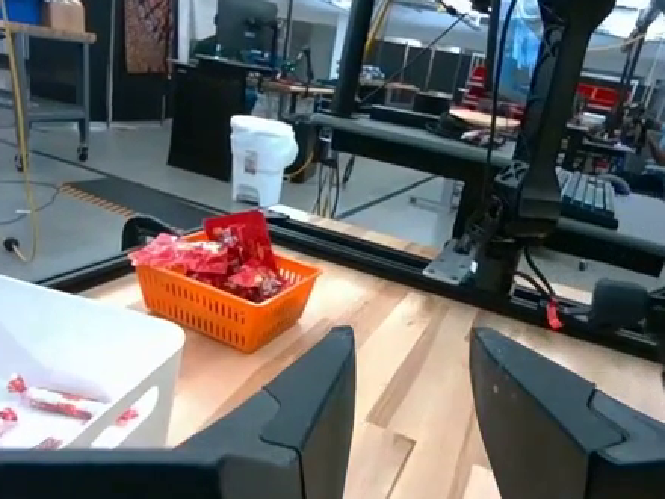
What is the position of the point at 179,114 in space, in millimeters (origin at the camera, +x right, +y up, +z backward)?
(-1356, 1203, -4503)

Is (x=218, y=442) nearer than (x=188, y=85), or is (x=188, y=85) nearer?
(x=218, y=442)

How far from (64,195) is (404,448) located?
370.1 centimetres

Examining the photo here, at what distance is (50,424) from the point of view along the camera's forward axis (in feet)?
1.059

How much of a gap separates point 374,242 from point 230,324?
33.4cm

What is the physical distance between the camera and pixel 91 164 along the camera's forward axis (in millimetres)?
4317

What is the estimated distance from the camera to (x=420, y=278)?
0.632m

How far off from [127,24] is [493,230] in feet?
18.350

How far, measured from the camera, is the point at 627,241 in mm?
813

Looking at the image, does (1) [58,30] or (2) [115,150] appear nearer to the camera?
(1) [58,30]

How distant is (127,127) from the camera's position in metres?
5.745

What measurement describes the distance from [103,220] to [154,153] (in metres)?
1.980

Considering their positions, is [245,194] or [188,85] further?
[188,85]

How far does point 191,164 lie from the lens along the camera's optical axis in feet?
14.933

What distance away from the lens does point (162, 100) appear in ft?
18.847

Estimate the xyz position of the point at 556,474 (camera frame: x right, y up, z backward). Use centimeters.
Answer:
(3.1, -3.1, -6.4)

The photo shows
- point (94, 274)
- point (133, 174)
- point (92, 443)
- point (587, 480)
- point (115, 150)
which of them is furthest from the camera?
point (115, 150)

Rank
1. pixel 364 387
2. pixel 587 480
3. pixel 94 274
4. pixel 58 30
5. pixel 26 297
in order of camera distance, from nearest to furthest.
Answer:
pixel 587 480 < pixel 26 297 < pixel 364 387 < pixel 94 274 < pixel 58 30

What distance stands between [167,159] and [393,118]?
4.025 metres

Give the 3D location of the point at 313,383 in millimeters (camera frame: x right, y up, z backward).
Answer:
(-3, -21, -77)

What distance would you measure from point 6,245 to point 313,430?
3045 mm

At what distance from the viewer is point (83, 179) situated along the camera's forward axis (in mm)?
3935

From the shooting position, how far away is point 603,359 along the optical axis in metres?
0.521
